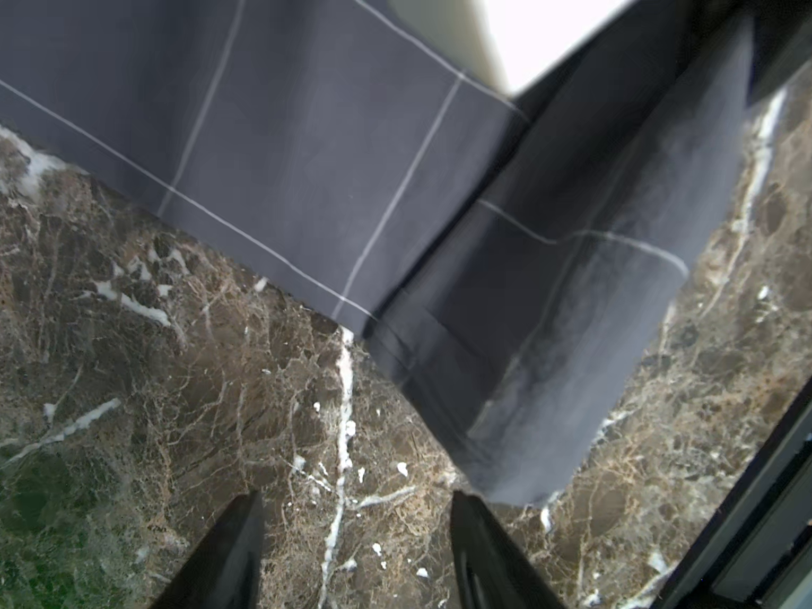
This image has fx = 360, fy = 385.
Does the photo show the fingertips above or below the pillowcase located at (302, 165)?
Below.
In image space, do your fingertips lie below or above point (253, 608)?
Above.
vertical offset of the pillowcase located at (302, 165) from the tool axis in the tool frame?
Up: 7.2 cm.
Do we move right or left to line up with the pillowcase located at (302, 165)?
Left.
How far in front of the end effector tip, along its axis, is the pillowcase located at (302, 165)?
9.2 cm.
